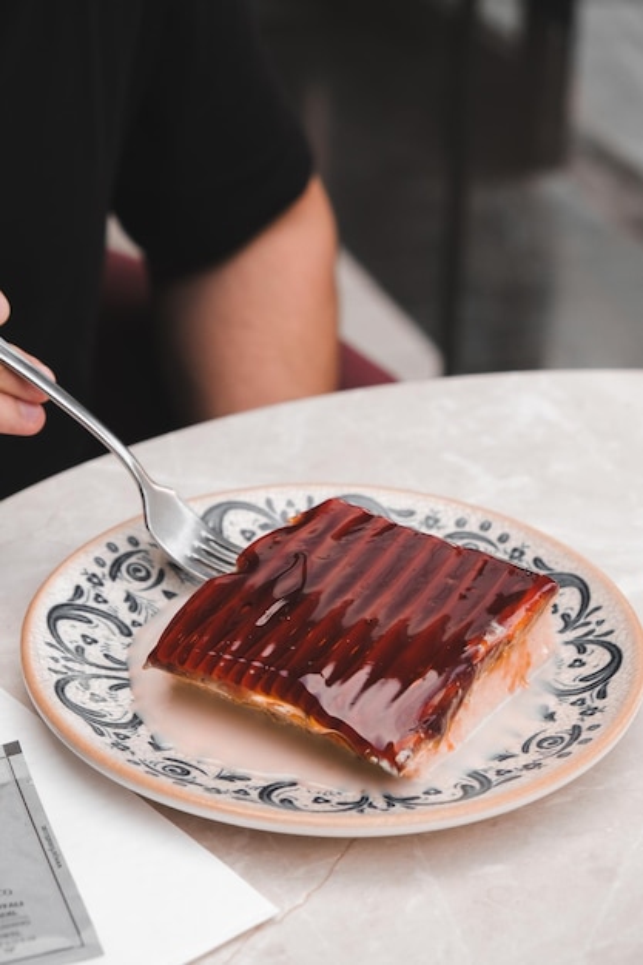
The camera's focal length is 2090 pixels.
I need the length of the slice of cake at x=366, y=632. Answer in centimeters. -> 12.5 centimeters.
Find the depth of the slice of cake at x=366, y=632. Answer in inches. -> 26.7 inches.
